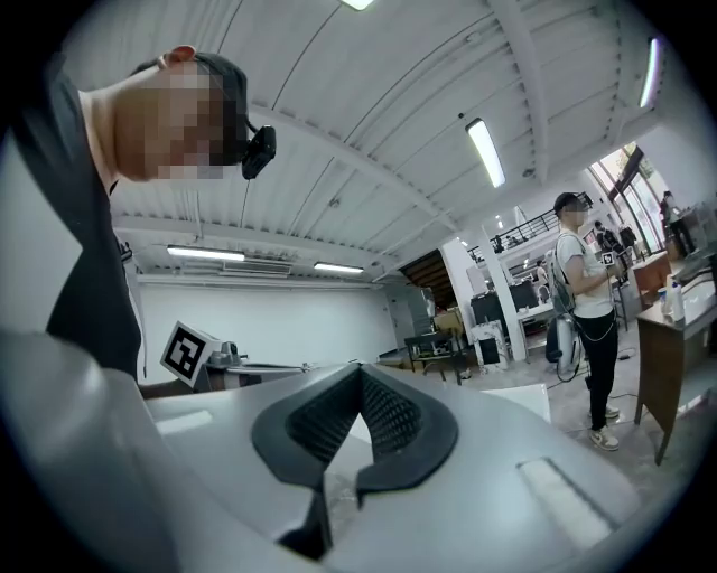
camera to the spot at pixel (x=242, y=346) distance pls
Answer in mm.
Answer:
2849 millimetres
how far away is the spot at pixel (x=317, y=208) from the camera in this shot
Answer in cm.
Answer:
219 centimetres
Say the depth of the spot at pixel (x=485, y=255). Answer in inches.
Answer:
107 inches
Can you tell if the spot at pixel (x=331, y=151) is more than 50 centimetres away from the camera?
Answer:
yes
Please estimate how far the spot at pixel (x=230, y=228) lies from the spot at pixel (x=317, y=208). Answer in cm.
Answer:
130 centimetres
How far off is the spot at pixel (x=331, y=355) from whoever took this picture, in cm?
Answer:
392 centimetres
